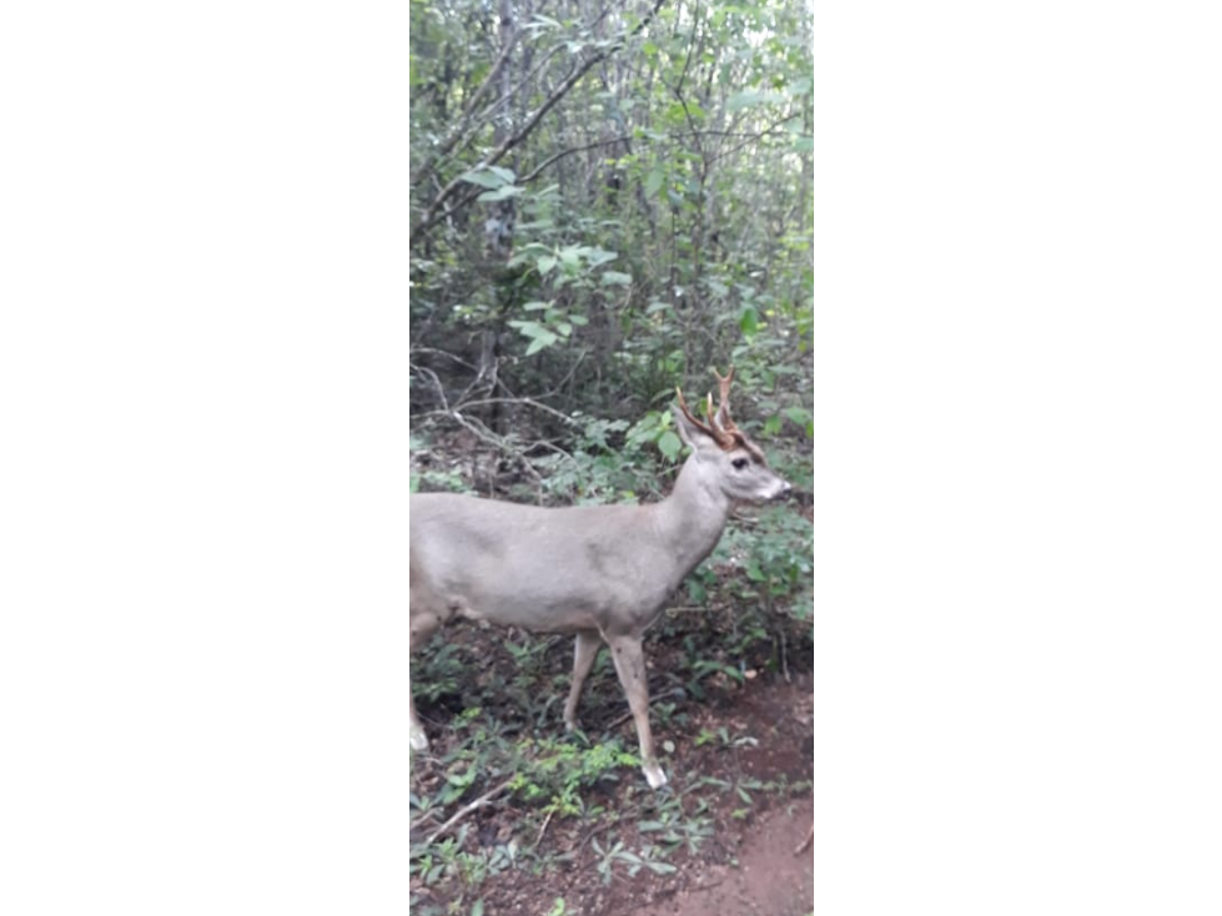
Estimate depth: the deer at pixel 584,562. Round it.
3.0 m
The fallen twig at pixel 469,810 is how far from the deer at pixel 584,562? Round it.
0.9 m
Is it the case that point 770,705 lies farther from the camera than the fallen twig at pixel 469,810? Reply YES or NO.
YES
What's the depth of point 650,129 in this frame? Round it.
2.5 m
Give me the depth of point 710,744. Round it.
2.6 m
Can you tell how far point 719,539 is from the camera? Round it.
2.9 m
